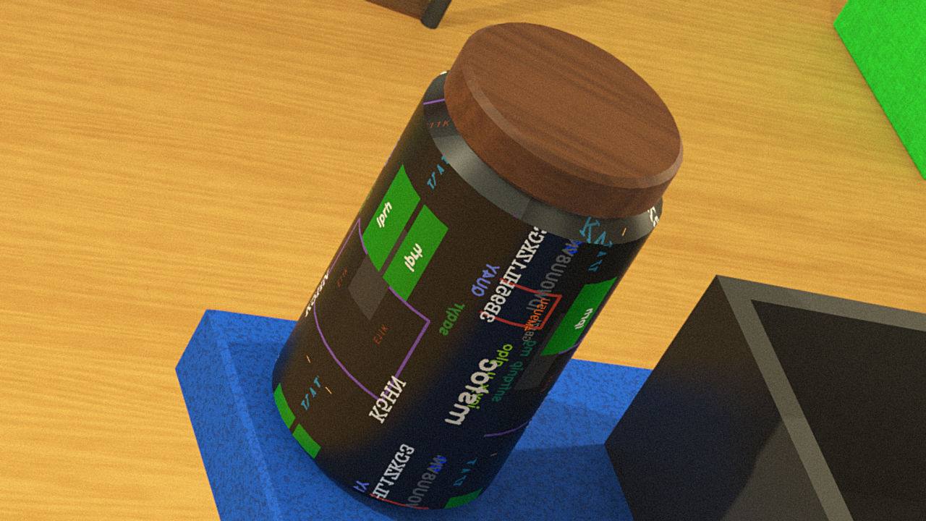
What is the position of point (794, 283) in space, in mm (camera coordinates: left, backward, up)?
(-325, -2769, -22)

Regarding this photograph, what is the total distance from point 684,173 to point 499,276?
207.6 cm

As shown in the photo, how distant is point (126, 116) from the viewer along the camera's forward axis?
8.147 ft

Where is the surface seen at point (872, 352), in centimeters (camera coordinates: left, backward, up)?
(-12.8, -88.5, -2.9)

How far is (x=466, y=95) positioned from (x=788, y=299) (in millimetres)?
152

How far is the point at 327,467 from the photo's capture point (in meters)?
0.817

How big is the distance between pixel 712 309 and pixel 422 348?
0.360 feet

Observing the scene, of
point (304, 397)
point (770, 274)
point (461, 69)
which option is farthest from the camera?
point (770, 274)

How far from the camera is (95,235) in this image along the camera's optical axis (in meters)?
2.338

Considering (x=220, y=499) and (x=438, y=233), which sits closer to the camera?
(x=438, y=233)

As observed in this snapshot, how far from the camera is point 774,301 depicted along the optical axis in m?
0.859

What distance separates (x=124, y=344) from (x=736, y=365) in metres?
1.457

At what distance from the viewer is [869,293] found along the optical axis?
9.242 feet

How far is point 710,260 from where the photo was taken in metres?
2.732

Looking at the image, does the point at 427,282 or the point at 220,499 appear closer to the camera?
the point at 427,282

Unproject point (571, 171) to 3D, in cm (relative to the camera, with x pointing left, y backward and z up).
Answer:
(-2.9, -75.2, 2.4)

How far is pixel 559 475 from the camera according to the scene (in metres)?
0.874

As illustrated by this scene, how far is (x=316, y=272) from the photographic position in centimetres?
243.6

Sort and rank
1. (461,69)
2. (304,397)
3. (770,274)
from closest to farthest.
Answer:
(461,69)
(304,397)
(770,274)

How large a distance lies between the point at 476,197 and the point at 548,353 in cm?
5.8

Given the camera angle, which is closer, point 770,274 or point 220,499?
point 220,499

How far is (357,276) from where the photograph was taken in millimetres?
796
